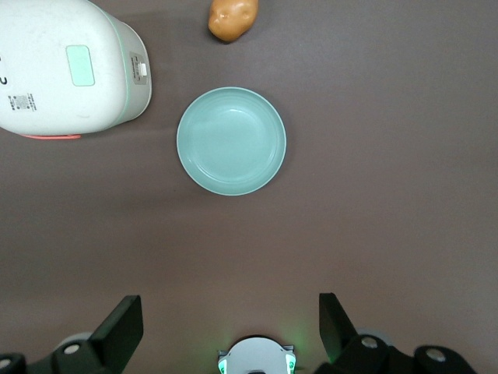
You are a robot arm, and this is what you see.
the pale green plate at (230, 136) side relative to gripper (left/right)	Left
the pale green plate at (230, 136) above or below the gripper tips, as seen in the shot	Above
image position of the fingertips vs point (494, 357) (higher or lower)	Higher
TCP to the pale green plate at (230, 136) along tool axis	16.4 in
